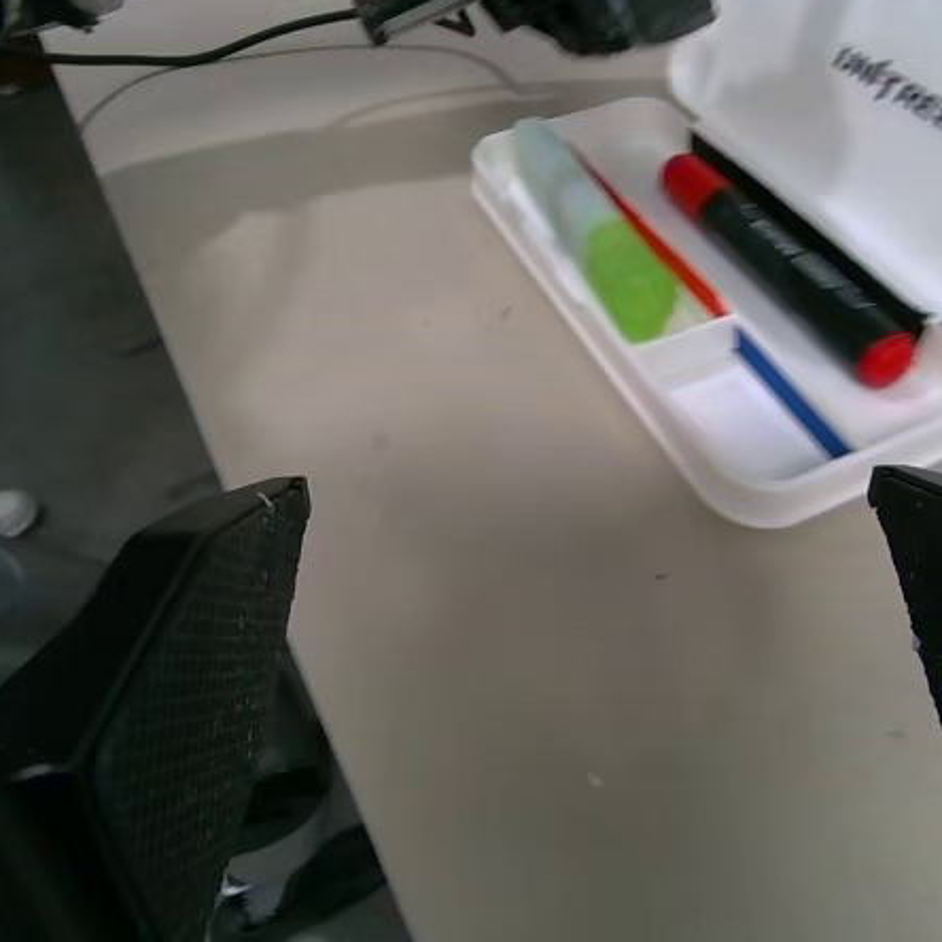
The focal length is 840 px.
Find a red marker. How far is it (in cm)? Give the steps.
Position in the image: (856, 327)
Edges: (766, 290), (805, 248)
Apparent size = √((805 - 766)² + (290 - 248)²) = 57 px
Physical size ≈ 1.7 cm
Distance from the camera = focal length × physical size / apparent size = 840 × 1.7 / 57 = 25.1 cm
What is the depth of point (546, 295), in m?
0.291
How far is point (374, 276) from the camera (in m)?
0.305
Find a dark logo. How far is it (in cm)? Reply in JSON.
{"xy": [887, 83], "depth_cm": 25.8}
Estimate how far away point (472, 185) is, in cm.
33.4
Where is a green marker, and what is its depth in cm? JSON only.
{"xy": [629, 278], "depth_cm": 26.0}
